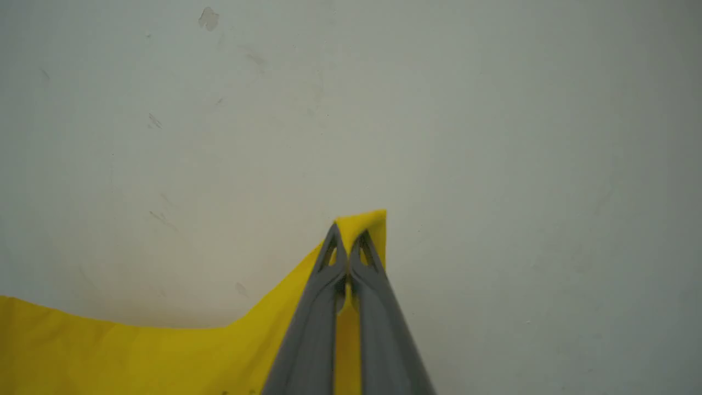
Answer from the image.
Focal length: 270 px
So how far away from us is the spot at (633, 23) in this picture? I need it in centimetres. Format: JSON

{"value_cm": 17.8}

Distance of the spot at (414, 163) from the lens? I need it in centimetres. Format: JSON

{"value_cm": 22.4}

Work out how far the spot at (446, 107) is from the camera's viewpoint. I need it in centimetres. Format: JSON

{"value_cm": 21.4}

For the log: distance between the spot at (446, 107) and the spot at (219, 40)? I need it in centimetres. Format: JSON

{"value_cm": 19.4}

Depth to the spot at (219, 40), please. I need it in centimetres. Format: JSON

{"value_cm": 22.0}

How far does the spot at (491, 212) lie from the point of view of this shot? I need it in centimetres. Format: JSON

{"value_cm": 22.3}

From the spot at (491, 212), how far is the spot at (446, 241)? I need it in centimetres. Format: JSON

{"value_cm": 4.3}

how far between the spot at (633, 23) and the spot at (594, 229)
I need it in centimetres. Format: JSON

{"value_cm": 15.5}

